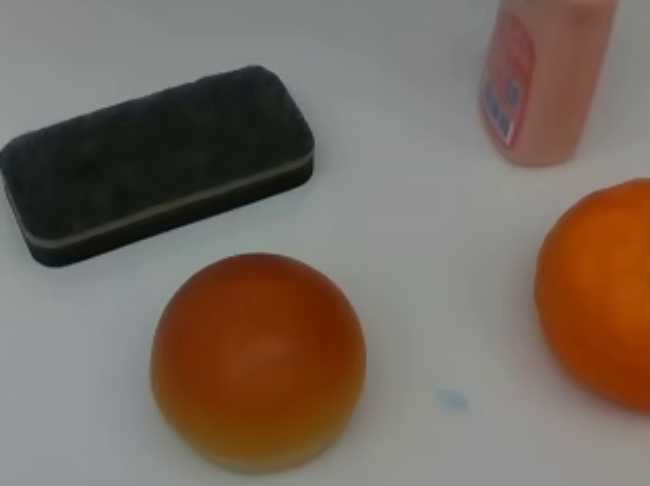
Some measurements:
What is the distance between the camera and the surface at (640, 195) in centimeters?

38.0

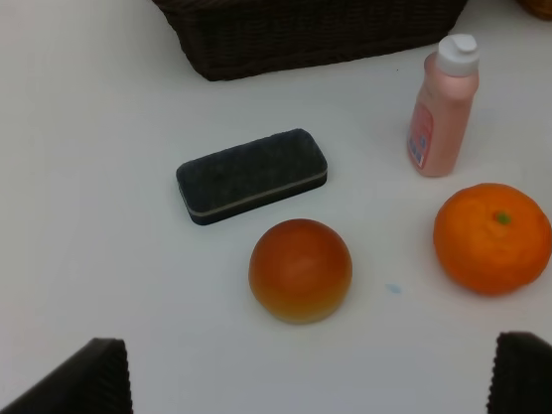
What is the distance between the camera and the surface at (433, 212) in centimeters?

42.0

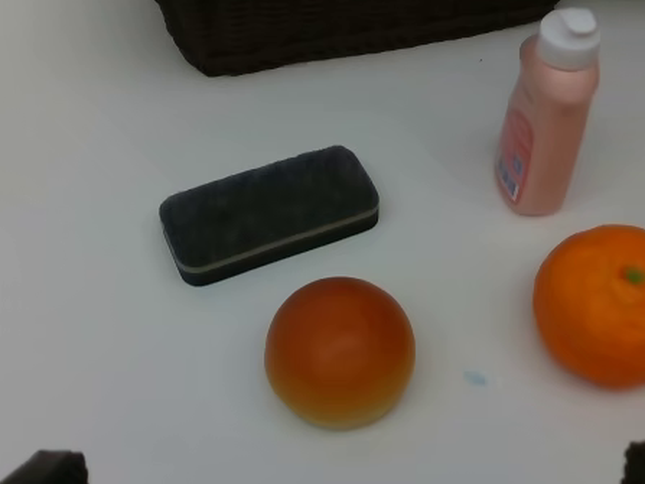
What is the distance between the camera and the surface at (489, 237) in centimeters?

43.4

